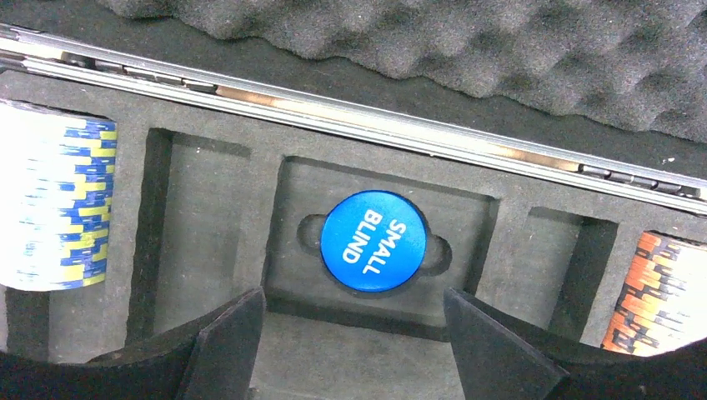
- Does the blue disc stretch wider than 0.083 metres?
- no
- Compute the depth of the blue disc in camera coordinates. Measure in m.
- 0.166 metres
